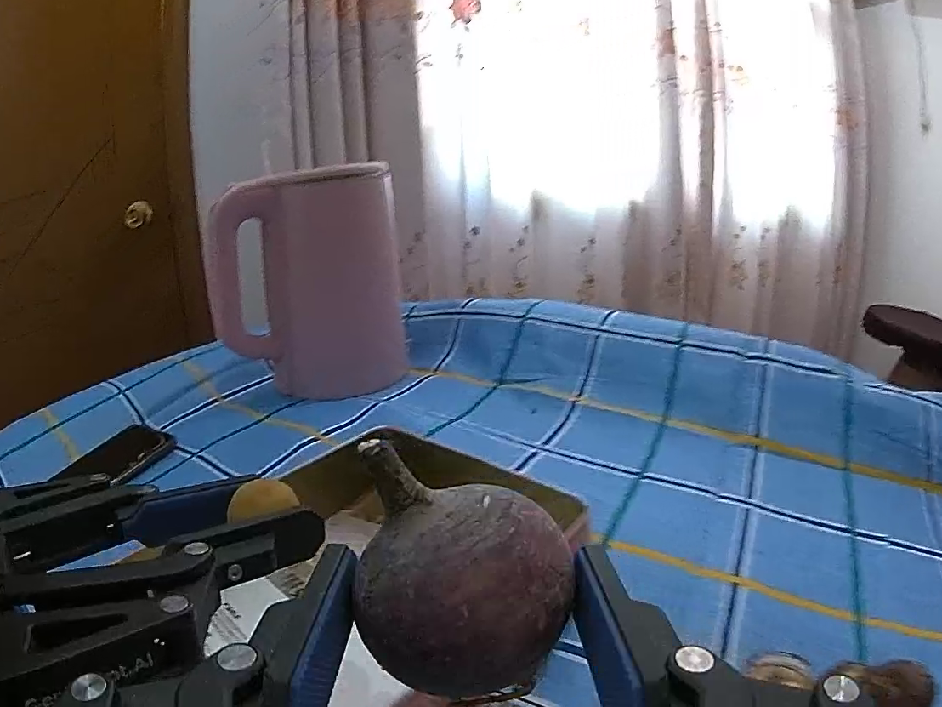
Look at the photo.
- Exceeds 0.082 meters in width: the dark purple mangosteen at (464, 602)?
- no
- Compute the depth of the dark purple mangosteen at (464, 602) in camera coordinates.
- 0.091 meters
